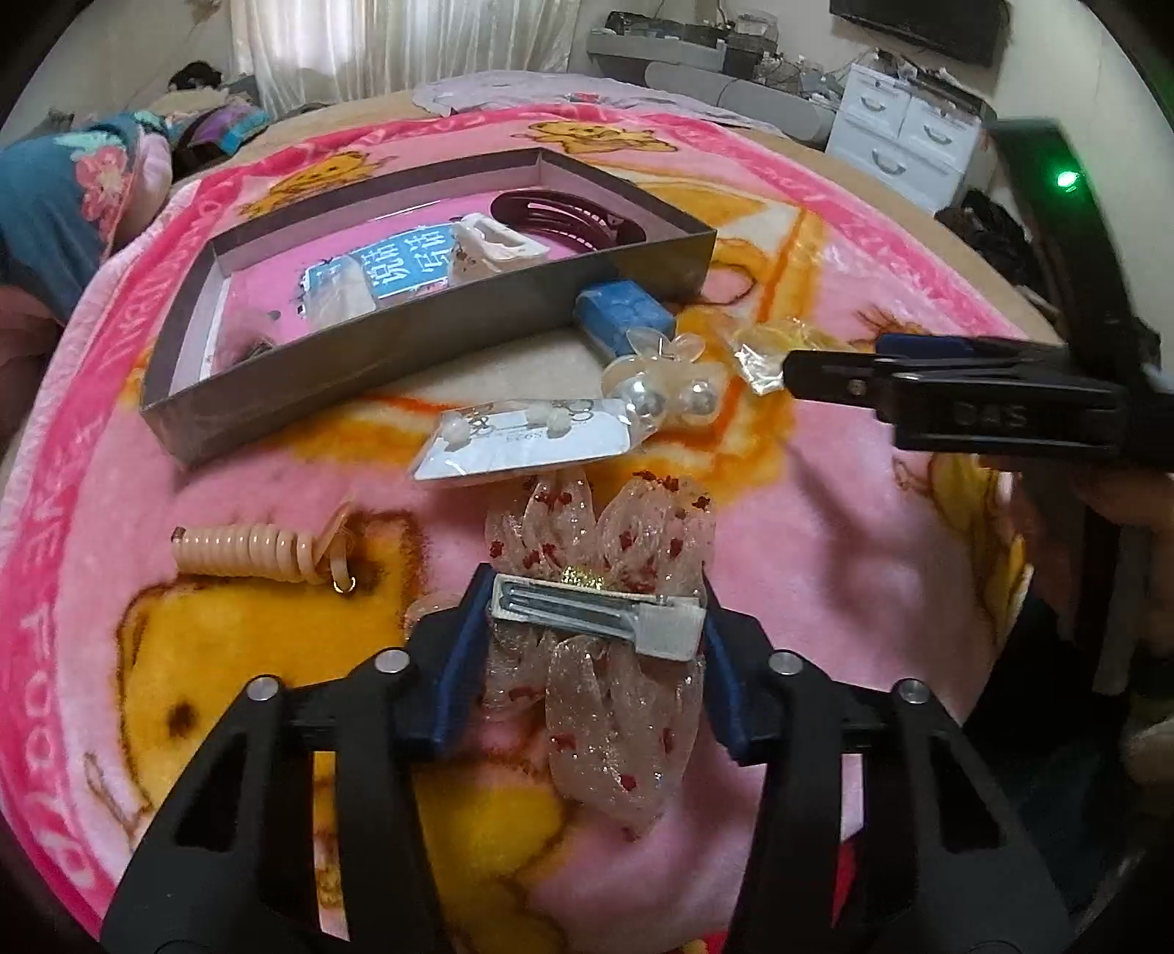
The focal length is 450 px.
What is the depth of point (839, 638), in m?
0.127
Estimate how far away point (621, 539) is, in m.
0.106
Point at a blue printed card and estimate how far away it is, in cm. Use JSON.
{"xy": [397, 268], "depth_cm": 24.1}
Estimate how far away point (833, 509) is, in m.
0.155
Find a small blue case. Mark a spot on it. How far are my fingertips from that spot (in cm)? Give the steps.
Where the fingertips would meet: pixel (584, 585), depth ≈ 13.1 cm
Small blue case: pixel (624, 311), depth ≈ 18.8 cm
Forward = object depth - fingertip depth = 18.8 - 13.1 = 5.7 cm
Right of the fingertips ≈ 1.7 cm
Down from the fingertips ≈ -10.3 cm
Distance = sqrt(forward^2 + right^2 + down^2) = sqrt(5.7^2 + 1.7^2 + (-10.3)^2) = 11.9 cm
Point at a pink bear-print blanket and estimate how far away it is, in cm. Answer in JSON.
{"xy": [844, 529], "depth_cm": 15.0}
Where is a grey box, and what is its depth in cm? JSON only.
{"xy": [410, 346], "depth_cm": 17.5}
